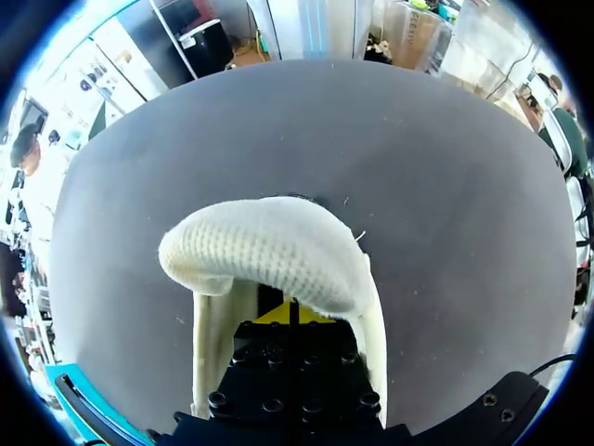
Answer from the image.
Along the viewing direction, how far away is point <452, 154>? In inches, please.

Estimated at 5.9 inches.

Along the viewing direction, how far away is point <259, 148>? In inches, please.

Estimated at 6.8 inches.

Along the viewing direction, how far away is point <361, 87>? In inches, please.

Estimated at 7.2 inches.

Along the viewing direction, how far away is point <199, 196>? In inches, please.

Estimated at 6.7 inches.

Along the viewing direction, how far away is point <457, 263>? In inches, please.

Estimated at 5.0 inches.

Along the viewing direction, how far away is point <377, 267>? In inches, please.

Estimated at 5.4 inches.

